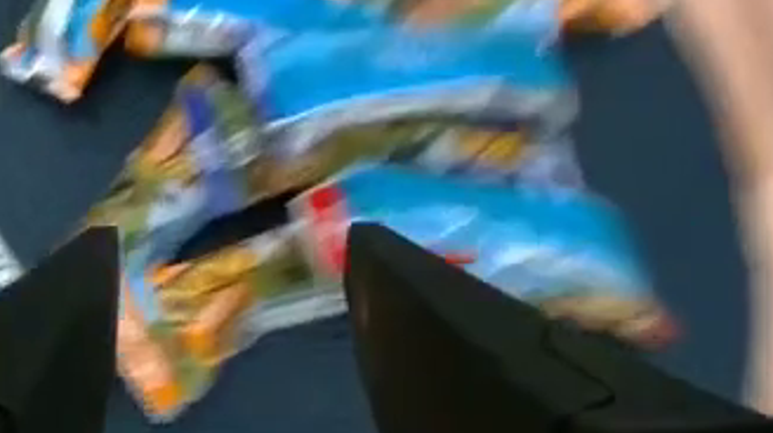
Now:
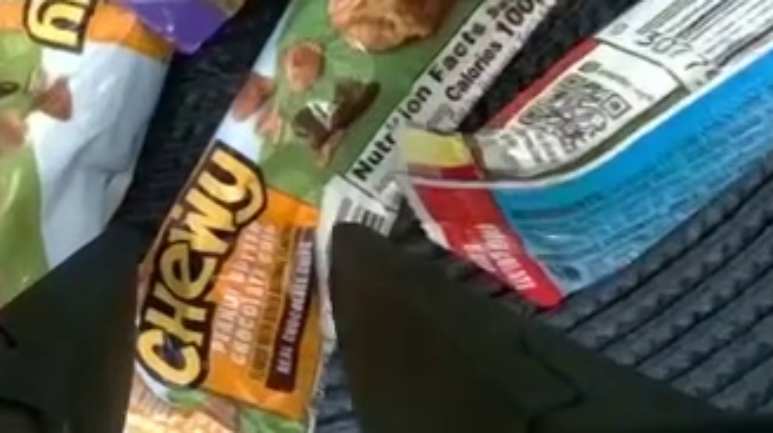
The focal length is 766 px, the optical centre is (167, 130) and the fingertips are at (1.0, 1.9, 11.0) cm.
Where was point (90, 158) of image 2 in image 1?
[165, 233]
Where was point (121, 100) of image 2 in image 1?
[189, 218]
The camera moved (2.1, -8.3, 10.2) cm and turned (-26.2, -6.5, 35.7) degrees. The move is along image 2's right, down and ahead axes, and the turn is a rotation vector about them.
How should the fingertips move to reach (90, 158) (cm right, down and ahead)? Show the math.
In image 1: (165, 233)
Lens distortion: small
Corrected for the turn = (165, 233) rotated by (26.2, 6.5, -35.7) degrees = (202, -152)
Parallax in y = -152 - 158 = -310 px
Pixels from centre = -152 - 130 = -282 px
Depth = (focal length * move down - pixels from centre * move ahead) / parallax = (766 * (-8.3) - (-282) * 10.2) / (-310) = (-6357.8 - (-2876.4)) / (-310) = -3481.4 / (-310) = 11.2 cm
Right of the camera = (x - centre x) * depth / focal length = (90 - 167) * 11.2 / 766 = -1.1 cm
Down from the camera = (y - centre y) * depth / focal length = (158 - 130) * 11.2 / 766 = 0.4 cm
From the fingertips = (right, down, depth) - fingertips = (-1.1, 0.4, 11.2) - (1.0, 1.9, 11.0) = (-2.1, -1.5, 0.2) cm
Would closing now pinch that exact spot? maybe
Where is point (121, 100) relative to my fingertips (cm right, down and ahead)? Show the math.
In image 1: (189, 218)
Lens distortion: small
Corrected for the turn = (189, 218) rotated by (26.2, 6.5, -35.7) degrees = (214, -182)
Parallax in y = -182 - 100 = -282 px
Pixels from centre = -182 - 130 = -312 px
Depth = (focal length * move down - pixels from centre * move ahead) / parallax = (766 * (-8.3) - (-312) * 10.2) / (-282) = (-6357.8 - (-3182.4)) / (-282) = -3175.4 / (-282) = 11.3 cm
Right of the camera = (x - centre x) * depth / focal length = (121 - 167) * 11.3 / 766 = -0.7 cm
Down from the camera = (y - centre y) * depth / focal length = (100 - 130) * 11.3 / 766 = -0.4 cm
From the fingertips = (right, down, depth) - fingertips = (-0.7, -0.4, 11.3) - (1.0, 1.9, 11.0) = (-1.7, -2.3, 0.3) cm
Would closing now pinch that exact spot? no
